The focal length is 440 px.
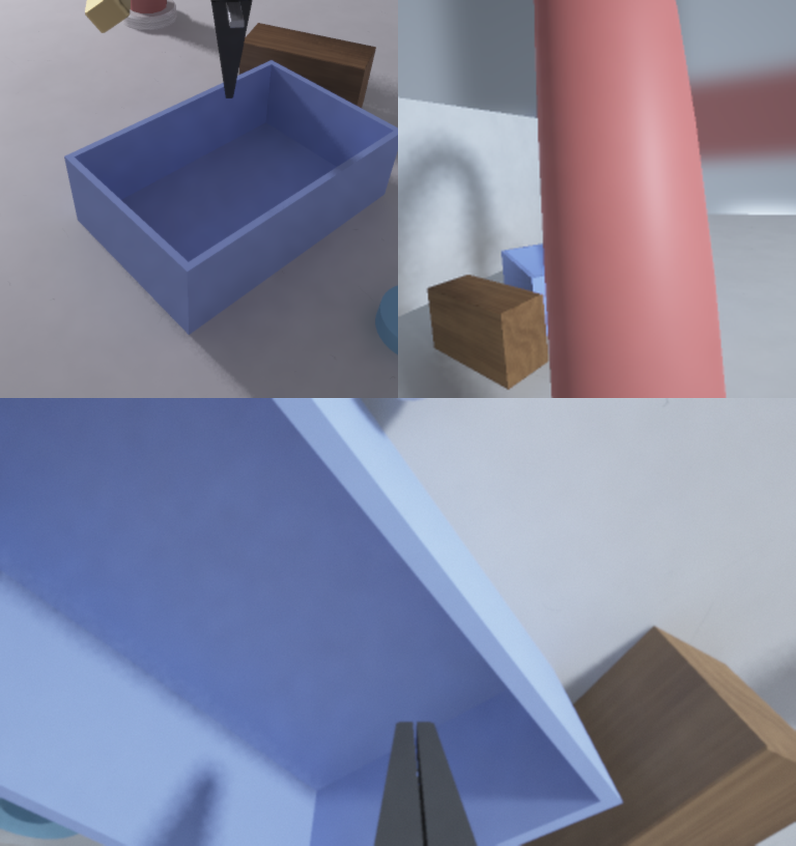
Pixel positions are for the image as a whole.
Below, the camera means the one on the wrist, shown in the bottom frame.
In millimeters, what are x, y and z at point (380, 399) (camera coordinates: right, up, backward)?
(-7, 84, -165)

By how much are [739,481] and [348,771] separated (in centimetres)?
25.4

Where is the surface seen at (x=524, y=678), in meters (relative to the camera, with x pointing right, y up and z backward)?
(0.039, -0.018, -0.136)

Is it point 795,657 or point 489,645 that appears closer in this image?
point 489,645

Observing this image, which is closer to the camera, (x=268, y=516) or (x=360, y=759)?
(x=268, y=516)

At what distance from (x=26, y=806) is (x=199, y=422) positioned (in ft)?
0.51

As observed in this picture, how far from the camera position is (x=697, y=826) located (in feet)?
0.62

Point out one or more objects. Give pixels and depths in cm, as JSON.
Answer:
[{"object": "bin", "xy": [255, 632], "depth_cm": 21.8}, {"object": "block", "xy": [683, 753], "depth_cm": 18.9}]

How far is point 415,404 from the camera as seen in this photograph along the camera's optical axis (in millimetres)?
167

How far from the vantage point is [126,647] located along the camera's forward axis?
0.22m

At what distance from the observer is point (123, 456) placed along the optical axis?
0.17 metres

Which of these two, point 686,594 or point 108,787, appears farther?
point 686,594

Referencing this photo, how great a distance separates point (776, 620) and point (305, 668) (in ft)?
0.82

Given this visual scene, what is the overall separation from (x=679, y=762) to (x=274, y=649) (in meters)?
0.19

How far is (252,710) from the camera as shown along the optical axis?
0.809ft

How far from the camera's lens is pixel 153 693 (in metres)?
0.23

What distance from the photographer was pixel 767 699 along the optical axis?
0.863ft

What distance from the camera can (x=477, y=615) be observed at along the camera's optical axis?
12.3 cm
